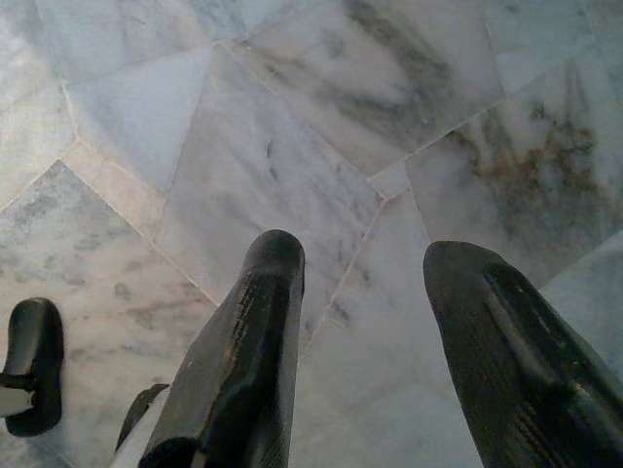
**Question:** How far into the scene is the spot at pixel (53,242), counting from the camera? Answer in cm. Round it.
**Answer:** The spot at pixel (53,242) sits about 59 cm away.

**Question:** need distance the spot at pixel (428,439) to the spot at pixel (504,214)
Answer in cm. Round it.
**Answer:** Close to 40 cm.

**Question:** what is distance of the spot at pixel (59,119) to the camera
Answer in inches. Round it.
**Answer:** 24 in.

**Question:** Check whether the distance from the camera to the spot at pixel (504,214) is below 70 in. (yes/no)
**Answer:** yes

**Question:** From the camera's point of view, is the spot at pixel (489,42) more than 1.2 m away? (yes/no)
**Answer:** no

